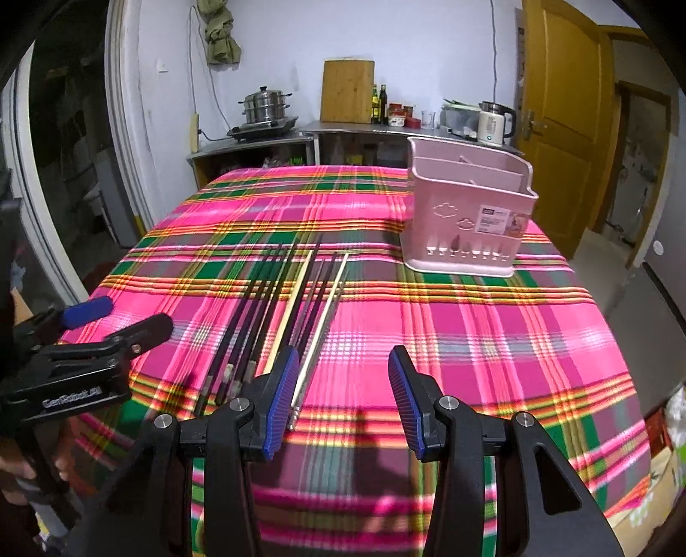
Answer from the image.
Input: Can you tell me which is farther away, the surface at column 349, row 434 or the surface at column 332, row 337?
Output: surface at column 332, row 337
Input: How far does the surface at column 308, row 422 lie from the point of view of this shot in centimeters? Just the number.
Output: 17.2
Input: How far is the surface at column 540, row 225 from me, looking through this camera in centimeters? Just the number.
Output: 137.0
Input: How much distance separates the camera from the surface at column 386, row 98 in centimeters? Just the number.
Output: 129.4
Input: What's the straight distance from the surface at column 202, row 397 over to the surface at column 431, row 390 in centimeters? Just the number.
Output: 18.1
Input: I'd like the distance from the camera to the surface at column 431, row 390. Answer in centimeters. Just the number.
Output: 8.5
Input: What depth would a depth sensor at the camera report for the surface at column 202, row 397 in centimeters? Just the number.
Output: 18.0
